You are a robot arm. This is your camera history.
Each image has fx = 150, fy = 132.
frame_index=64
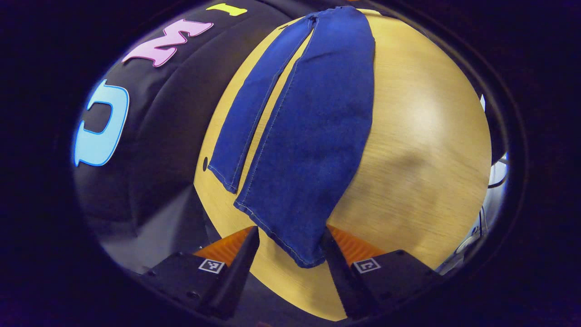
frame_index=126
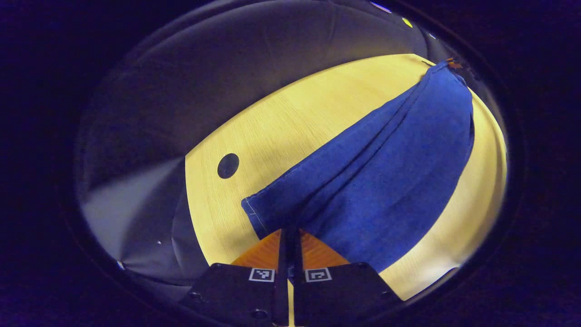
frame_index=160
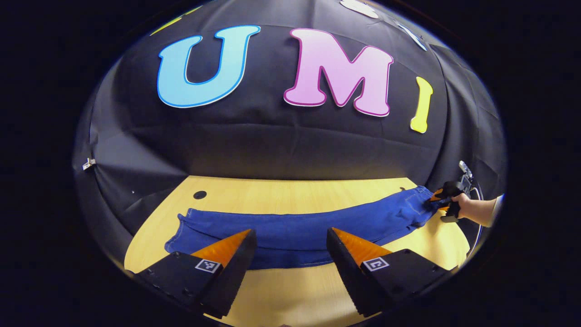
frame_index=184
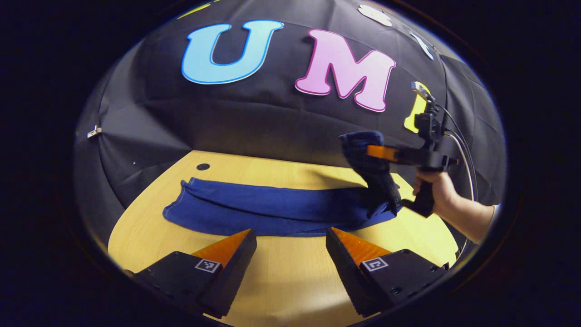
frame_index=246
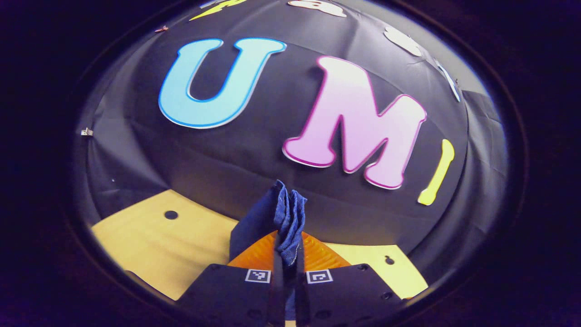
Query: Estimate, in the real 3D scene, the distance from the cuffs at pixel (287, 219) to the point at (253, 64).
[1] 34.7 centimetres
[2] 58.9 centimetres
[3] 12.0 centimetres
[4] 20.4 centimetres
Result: 1
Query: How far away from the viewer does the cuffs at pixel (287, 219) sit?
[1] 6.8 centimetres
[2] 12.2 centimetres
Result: 2
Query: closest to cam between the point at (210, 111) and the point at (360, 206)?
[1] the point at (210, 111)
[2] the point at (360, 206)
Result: 1
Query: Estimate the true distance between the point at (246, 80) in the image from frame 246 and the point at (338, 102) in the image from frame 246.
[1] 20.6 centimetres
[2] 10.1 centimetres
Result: 1
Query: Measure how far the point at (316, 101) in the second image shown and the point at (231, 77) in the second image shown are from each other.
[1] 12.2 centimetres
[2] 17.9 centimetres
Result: 2
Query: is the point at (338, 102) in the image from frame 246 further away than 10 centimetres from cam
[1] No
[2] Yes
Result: 2
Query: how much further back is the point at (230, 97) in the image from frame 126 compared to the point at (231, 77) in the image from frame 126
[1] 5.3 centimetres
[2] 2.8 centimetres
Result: 1
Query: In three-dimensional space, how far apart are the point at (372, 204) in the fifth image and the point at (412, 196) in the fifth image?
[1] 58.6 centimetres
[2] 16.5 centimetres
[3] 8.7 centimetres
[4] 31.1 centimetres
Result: 2
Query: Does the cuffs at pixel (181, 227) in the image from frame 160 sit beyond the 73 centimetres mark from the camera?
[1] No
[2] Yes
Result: 1
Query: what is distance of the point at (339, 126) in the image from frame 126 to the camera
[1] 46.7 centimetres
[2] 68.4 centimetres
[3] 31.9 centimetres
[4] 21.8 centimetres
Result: 4
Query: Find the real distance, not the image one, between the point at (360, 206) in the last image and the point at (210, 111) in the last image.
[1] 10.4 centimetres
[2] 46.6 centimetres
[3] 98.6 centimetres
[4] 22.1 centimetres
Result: 2
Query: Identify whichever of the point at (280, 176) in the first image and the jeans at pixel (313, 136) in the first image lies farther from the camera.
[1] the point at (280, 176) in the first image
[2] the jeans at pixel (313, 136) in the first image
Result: 1
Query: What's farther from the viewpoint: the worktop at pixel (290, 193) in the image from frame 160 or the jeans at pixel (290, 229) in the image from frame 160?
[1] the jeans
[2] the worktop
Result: 2
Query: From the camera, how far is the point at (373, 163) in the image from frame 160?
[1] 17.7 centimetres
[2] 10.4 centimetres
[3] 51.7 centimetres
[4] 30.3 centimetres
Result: 3
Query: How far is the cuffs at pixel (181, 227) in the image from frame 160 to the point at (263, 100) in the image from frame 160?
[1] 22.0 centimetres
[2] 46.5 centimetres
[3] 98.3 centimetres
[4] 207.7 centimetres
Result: 2
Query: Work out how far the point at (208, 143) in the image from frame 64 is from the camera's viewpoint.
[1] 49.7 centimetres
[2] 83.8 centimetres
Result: 1
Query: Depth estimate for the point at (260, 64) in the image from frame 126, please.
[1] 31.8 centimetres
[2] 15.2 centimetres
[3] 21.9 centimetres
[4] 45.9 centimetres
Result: 3
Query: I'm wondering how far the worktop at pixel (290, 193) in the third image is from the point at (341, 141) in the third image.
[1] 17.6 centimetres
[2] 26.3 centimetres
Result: 2
